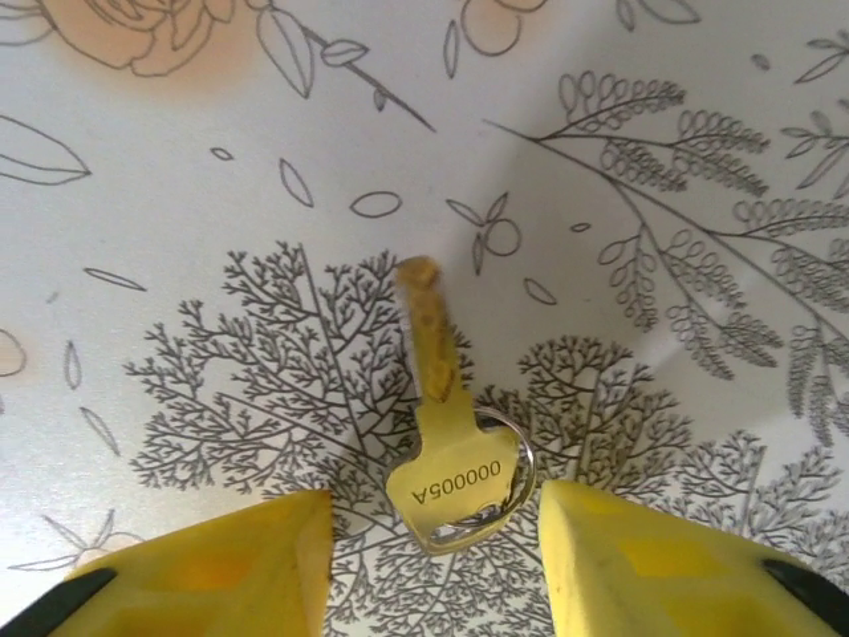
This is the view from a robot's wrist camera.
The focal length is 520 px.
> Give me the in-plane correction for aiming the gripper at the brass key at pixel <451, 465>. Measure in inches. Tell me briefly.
Move 0.1 inches right and 0.4 inches up to align with the brass key at pixel <451, 465>.
